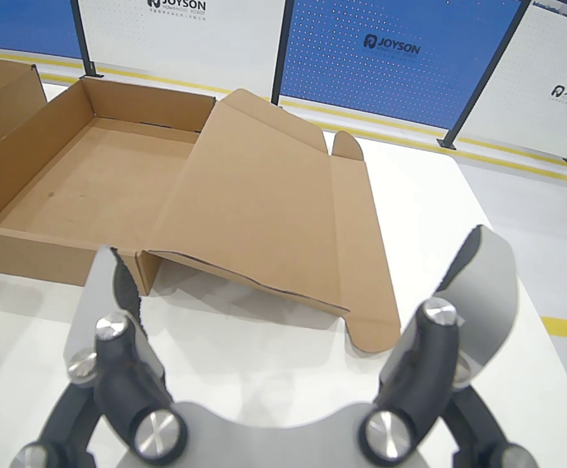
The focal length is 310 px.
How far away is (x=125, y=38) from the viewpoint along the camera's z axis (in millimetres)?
2156

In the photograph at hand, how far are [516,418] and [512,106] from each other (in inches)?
106.97

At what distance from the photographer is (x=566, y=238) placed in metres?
1.821

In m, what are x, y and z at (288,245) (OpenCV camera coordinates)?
(0.006, 0.013, 0.328)

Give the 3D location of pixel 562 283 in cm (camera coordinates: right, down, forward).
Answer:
(146.8, 26.1, 154.1)

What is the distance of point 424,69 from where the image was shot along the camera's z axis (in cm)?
213.9

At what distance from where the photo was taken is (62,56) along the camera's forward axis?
2246mm

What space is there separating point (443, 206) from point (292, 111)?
2116 mm

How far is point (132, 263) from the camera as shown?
26.0 cm

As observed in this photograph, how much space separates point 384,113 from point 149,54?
1.880m

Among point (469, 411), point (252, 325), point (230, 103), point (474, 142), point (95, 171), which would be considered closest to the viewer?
point (469, 411)

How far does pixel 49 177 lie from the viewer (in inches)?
15.19

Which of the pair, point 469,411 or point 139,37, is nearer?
point 469,411

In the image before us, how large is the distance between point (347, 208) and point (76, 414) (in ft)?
1.304

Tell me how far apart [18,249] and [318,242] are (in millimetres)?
297

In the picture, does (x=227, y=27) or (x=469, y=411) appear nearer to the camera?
(x=469, y=411)

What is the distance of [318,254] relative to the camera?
34.1cm

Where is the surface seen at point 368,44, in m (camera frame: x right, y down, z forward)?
(0.592, -1.316, 2.061)

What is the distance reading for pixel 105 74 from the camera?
232.0cm

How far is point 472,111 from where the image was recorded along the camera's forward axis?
7.546 feet

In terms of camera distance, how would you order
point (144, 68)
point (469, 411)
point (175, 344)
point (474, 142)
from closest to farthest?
point (469, 411), point (175, 344), point (144, 68), point (474, 142)

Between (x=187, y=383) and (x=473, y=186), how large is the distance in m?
2.291

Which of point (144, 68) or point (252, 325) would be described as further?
point (144, 68)
